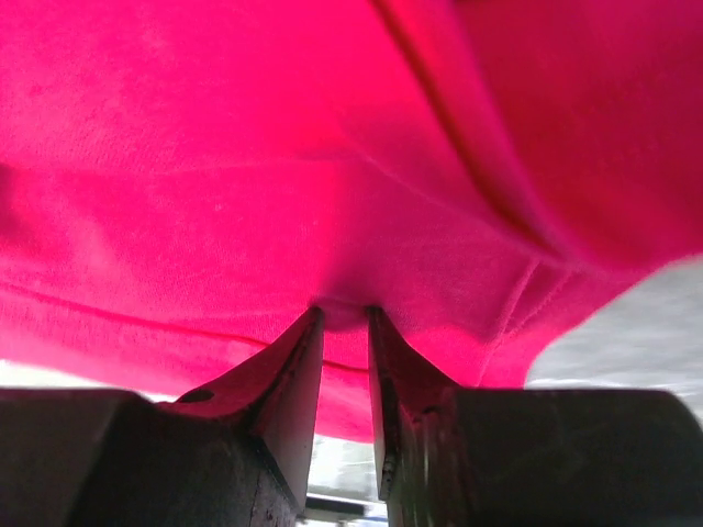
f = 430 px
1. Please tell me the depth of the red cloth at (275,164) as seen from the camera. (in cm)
10.9
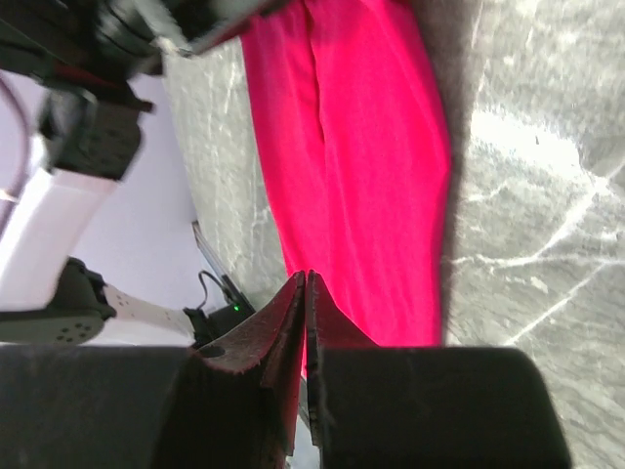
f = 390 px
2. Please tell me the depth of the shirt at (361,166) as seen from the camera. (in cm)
25.1
